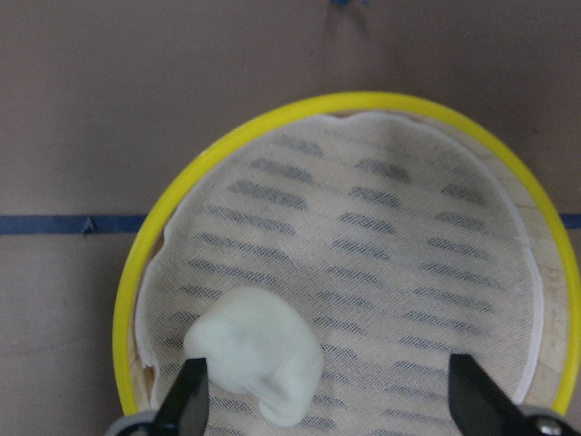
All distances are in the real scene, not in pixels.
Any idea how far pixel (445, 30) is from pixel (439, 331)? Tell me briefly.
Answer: The 3D distance between pixel (445, 30) and pixel (439, 331) comes to 171 millimetres.
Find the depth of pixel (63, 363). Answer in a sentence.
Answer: Relative to the camera, pixel (63, 363) sits at a depth of 234 millimetres.
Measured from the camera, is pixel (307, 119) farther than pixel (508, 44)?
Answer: No
